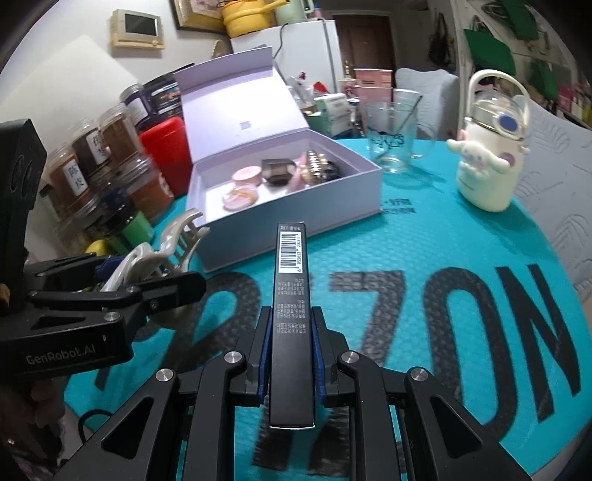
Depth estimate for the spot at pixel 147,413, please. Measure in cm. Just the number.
5
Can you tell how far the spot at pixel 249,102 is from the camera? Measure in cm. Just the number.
38
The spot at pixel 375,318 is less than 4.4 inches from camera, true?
Nope.
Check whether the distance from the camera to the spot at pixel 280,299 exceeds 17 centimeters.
Nope.
